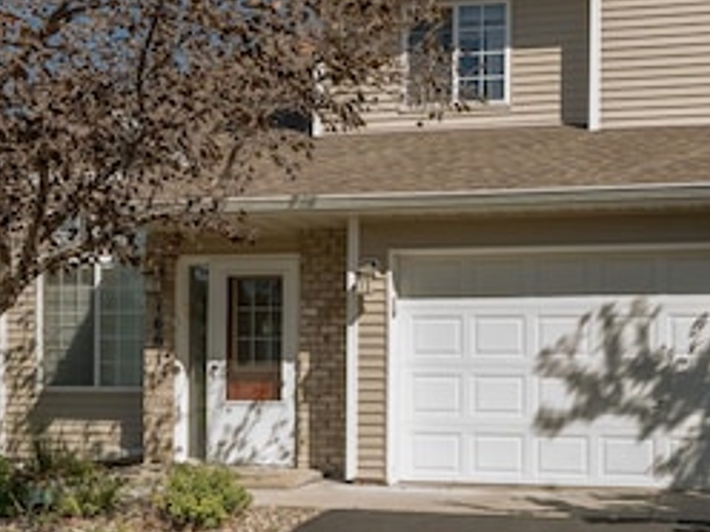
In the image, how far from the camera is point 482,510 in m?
8.97

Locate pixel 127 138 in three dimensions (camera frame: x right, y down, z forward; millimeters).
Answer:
(-1513, -851, 7083)

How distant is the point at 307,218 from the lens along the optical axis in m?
10.8

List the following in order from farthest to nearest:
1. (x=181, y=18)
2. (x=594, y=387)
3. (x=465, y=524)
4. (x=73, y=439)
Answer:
(x=73, y=439)
(x=594, y=387)
(x=465, y=524)
(x=181, y=18)

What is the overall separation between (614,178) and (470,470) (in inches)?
131

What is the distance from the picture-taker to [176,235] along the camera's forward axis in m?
8.16

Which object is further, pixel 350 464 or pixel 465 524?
pixel 350 464

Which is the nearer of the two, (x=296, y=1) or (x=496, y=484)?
(x=296, y=1)

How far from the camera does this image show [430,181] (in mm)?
10337

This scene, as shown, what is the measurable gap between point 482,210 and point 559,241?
863mm

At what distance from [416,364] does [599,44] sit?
432 centimetres

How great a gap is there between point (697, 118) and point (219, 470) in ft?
21.3

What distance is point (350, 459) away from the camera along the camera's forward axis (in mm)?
10597

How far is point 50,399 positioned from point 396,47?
6.38 metres

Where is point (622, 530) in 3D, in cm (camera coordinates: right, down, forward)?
(221, 218, 804)

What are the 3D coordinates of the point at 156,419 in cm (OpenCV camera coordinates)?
(-223, 175, 1169)

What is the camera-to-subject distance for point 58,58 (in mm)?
7193

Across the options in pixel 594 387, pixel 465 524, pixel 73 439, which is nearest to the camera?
pixel 465 524

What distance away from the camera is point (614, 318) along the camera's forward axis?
32.5ft

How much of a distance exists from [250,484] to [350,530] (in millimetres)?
2261

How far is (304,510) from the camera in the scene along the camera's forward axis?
9.11 meters

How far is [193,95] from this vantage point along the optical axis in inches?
278

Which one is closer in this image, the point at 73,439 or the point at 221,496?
the point at 221,496
